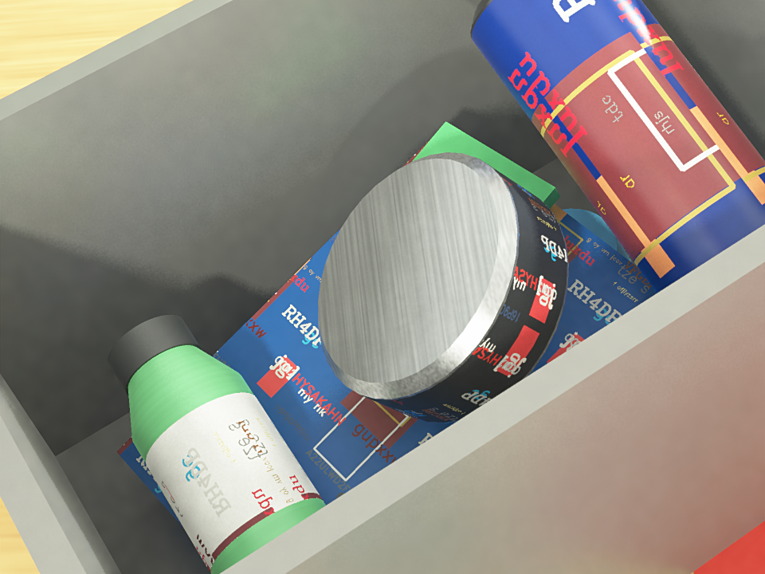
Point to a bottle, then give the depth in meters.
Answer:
(209, 444), 0.415 meters

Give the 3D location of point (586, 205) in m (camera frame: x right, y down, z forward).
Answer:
(0.091, -0.036, 0.574)

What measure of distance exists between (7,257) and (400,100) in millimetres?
163

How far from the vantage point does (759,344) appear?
0.37 meters

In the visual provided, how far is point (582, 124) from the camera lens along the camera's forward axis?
1.360 feet

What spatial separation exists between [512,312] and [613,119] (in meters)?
0.07

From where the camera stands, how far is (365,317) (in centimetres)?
41.7

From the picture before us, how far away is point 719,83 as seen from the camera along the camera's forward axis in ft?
1.60

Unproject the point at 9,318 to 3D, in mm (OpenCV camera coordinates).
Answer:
(-135, 11, 468)

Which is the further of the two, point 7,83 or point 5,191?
point 7,83

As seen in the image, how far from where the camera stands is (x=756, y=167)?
0.41m

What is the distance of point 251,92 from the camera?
46.3 cm

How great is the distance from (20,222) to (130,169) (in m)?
0.04

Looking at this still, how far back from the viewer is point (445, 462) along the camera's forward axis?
313 mm

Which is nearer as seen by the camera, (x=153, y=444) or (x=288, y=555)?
(x=288, y=555)

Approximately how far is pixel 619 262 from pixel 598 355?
0.443ft

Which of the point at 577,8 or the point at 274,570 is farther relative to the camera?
the point at 577,8

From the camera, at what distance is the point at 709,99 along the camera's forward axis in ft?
1.36
